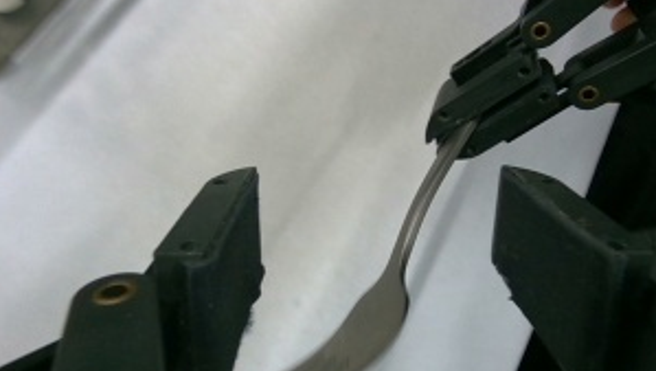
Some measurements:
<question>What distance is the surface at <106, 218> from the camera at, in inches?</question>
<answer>7 inches</answer>
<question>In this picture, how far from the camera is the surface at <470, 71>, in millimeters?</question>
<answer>148 millimeters</answer>
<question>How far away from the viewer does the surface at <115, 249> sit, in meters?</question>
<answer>0.19 meters</answer>
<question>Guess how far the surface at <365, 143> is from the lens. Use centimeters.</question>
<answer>21 centimeters</answer>
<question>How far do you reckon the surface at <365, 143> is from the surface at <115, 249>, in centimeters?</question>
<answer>11 centimeters</answer>
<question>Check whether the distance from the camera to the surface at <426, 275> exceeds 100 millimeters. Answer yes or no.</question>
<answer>Yes</answer>
